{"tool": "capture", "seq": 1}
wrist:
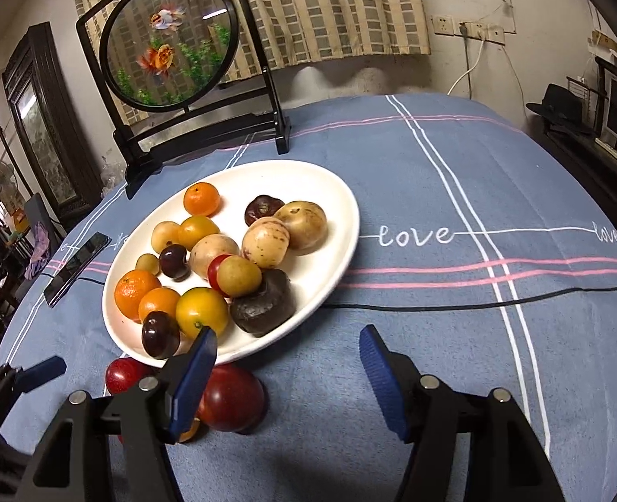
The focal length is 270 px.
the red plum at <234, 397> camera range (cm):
11.7
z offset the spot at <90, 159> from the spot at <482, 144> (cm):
85.2
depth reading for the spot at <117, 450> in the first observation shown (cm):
11.5
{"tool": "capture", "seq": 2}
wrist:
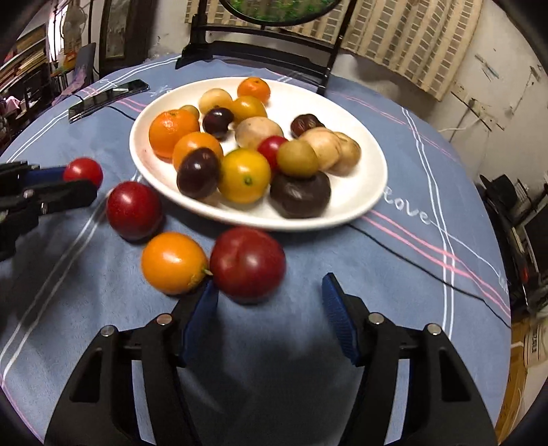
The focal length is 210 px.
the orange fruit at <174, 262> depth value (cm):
9.4
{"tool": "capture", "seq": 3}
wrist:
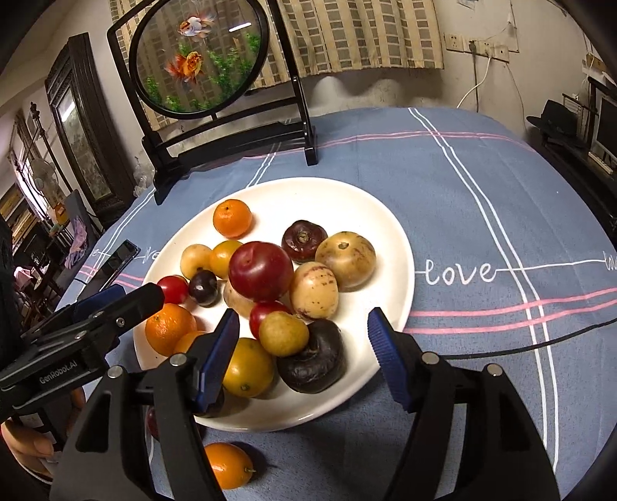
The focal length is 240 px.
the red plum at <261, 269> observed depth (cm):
13.4
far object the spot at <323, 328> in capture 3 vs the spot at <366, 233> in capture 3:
spot at <366, 233> in capture 3
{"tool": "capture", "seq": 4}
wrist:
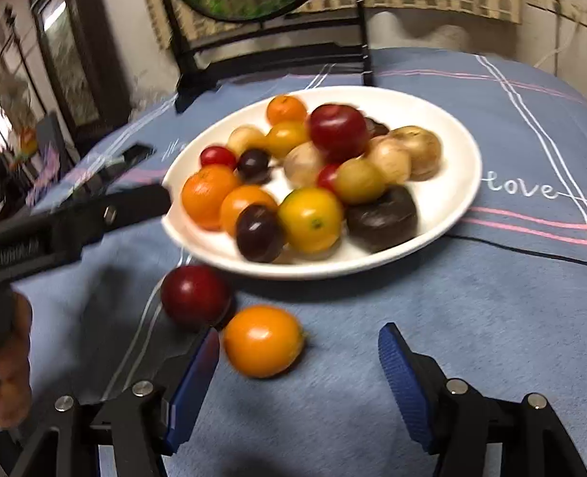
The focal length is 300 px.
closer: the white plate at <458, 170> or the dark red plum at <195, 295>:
dark red plum
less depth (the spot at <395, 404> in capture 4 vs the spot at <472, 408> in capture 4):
spot at <472, 408> in capture 4
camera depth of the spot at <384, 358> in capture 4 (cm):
10.8
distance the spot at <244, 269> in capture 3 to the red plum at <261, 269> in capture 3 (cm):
1.0
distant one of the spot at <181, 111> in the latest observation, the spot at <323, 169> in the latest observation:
spot at <181, 111> in the latest observation
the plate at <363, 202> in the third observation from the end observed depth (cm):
14.3
